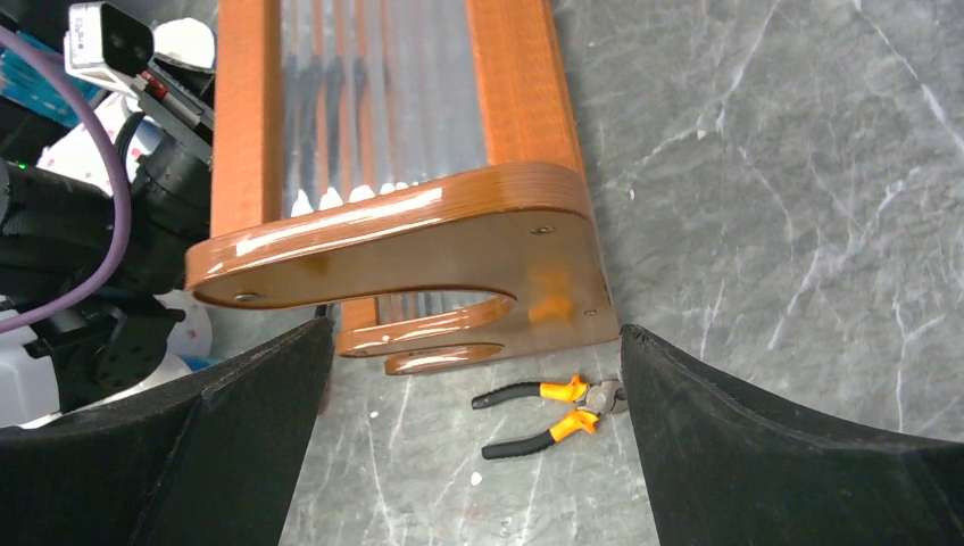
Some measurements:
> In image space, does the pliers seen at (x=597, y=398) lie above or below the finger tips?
Below.
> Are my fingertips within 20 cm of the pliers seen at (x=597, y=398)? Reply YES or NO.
NO.
